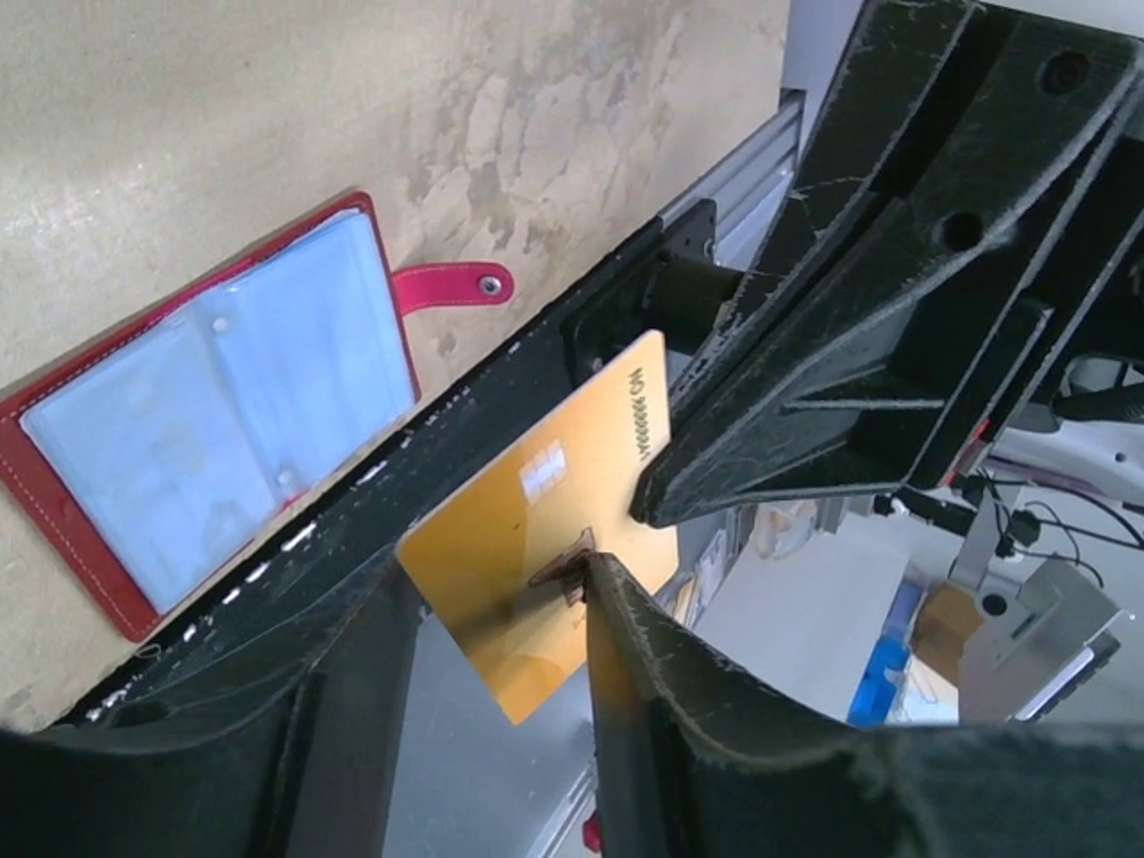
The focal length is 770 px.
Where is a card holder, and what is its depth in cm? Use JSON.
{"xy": [168, 437], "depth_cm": 25.3}
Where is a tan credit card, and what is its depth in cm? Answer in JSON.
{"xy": [542, 508], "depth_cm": 12.9}
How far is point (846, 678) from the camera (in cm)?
256.8
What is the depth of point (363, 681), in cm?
9.7
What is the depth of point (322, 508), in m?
0.338
